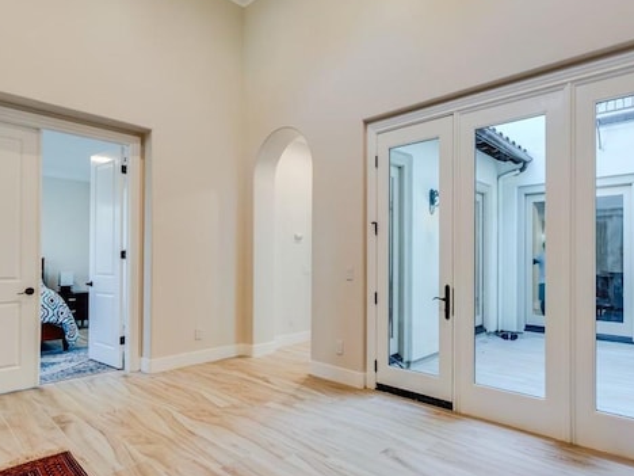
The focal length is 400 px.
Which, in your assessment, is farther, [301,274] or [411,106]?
[301,274]

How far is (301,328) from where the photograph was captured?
6251mm

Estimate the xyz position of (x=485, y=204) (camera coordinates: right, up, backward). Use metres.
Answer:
(1.41, 0.28, -3.23)

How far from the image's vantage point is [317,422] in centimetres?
308

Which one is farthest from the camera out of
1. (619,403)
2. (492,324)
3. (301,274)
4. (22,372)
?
(301,274)

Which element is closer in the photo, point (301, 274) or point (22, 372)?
point (22, 372)

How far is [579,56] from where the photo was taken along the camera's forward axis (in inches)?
104

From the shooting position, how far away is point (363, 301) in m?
3.96

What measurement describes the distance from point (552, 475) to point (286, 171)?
16.5ft

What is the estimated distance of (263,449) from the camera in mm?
2666

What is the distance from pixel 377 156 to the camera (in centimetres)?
394

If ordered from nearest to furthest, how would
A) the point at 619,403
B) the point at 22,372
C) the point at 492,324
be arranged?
the point at 619,403 < the point at 492,324 < the point at 22,372

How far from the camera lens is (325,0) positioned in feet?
14.5

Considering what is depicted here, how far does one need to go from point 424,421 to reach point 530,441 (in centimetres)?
76

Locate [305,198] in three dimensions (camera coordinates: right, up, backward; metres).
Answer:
(-0.16, 0.63, -6.52)

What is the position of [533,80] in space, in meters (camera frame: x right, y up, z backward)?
(1.62, 1.17, -2.89)

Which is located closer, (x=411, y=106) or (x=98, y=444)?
(x=98, y=444)

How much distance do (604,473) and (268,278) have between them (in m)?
4.09

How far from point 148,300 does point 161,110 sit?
217 centimetres

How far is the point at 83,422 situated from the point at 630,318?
13.3 feet

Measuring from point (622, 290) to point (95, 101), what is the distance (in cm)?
495

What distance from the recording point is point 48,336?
5646 mm

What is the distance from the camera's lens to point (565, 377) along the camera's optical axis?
263 centimetres
